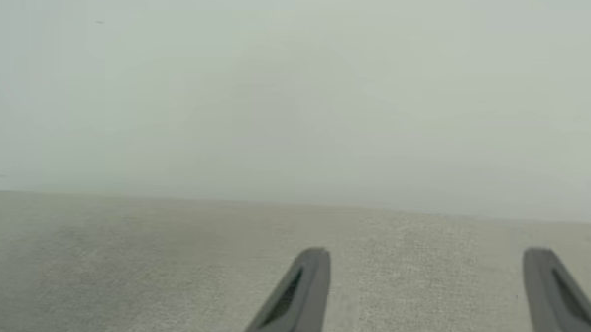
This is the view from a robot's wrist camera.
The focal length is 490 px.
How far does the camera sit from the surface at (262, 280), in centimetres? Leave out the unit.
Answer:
37.7
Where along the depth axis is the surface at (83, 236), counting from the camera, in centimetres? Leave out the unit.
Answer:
49.1
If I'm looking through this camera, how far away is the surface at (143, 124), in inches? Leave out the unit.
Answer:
29.7
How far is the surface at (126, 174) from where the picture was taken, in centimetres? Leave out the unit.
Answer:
80.1
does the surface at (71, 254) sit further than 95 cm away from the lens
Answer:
no
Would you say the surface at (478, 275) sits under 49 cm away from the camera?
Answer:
yes
